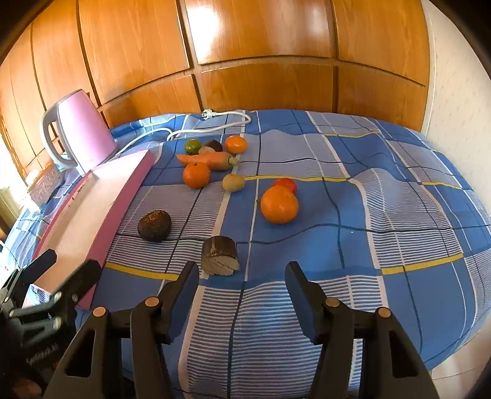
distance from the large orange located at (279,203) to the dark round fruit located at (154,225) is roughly 13.6 cm
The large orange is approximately 4.2 cm in width.
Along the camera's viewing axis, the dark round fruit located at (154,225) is 19.3 cm out.
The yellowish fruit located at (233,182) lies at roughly 23.8 cm from the camera.
